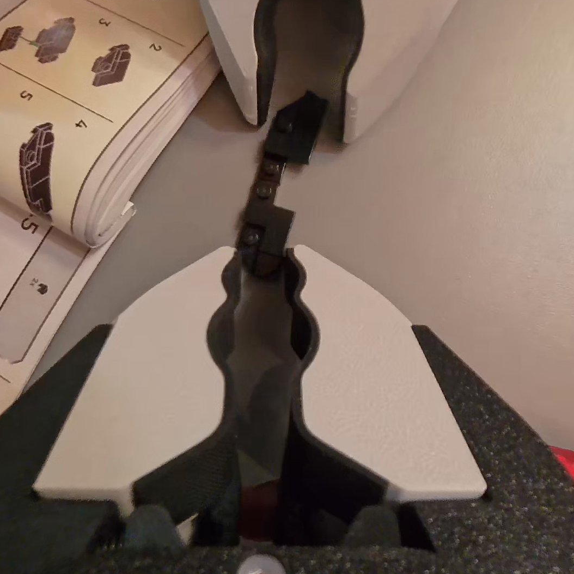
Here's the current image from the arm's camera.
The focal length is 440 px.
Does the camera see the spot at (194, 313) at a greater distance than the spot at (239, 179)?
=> No
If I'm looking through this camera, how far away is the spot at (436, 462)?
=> Around 69 millimetres
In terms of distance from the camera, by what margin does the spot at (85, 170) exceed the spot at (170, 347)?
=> Around 40 millimetres
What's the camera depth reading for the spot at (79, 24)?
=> Around 146 millimetres
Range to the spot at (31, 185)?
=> Around 132 millimetres
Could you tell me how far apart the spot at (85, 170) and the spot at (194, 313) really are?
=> Around 65 millimetres
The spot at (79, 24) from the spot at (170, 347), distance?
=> Around 126 millimetres
